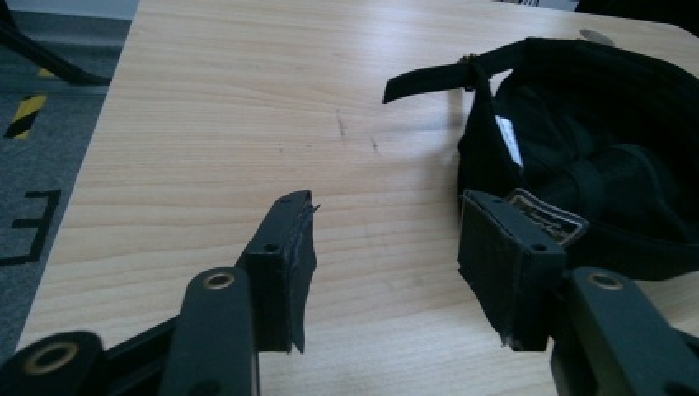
Q1. need distance the surface at (300, 368) to the surface at (84, 58)
A1. about 50.2 inches

Q2. Figure out whether the surface at (84, 58) or the surface at (610, 233) is nearer the camera.
A2. the surface at (610, 233)

Q3. What is the distance between the surface at (25, 228) and the surface at (159, 281), measured point to point?
A3. about 32.3 inches

